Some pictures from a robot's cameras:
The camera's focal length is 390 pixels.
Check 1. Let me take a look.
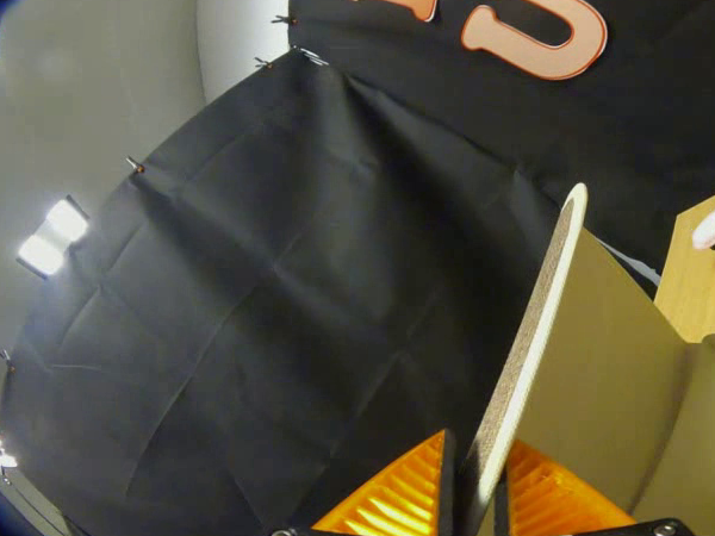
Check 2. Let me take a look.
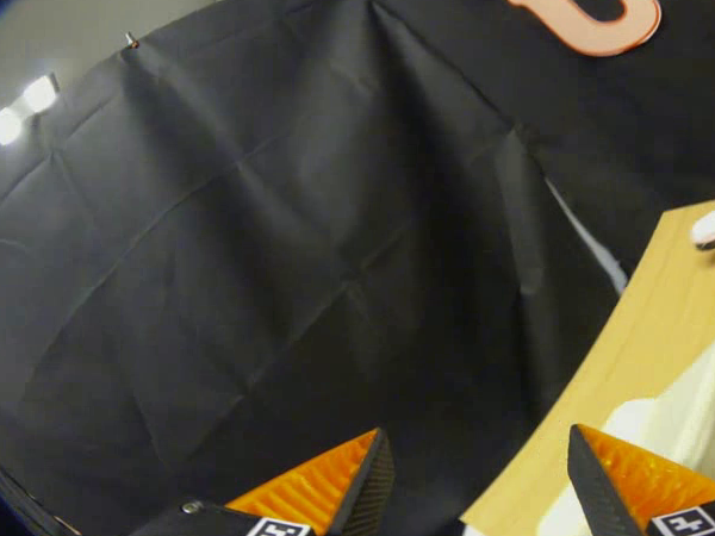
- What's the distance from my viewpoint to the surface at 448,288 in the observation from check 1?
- ~94.7 cm.
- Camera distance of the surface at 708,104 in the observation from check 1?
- ~45.9 cm.
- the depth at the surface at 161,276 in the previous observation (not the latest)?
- ~96.6 cm.
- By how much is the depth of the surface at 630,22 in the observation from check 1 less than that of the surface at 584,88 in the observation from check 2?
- 26.1 cm.
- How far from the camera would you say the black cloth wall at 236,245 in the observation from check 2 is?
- ~82.4 cm.
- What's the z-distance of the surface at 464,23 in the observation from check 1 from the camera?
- ~74.8 cm.
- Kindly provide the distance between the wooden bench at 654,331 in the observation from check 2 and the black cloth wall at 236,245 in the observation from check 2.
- ~82.3 cm.
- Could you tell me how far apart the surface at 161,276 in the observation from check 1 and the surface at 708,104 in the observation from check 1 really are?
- ~134.4 cm.
